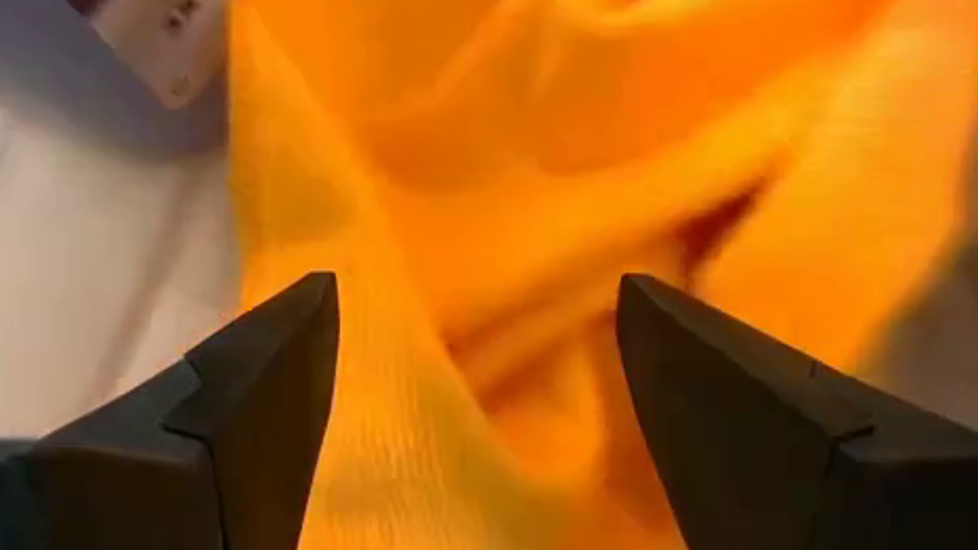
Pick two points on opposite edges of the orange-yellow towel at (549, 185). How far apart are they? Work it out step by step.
Physical span: about 14.8 cm
Endpoints: (234, 187), (967, 183)
Span in the image = sqrt((967 - 234)^2 + (187 - 183)^2) = 733 px
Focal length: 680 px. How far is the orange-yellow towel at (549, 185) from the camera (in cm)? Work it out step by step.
Depth = focal length * physical span / span in the image = 680 * 14.8 / 733 = 13.7 cm
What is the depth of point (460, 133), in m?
0.163
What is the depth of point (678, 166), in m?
0.146
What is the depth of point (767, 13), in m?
0.144
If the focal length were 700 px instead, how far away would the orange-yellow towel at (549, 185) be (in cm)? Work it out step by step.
Depth = focal length * physical span / span in the image = 700 * 14.8 / 733 = 14.1 cm
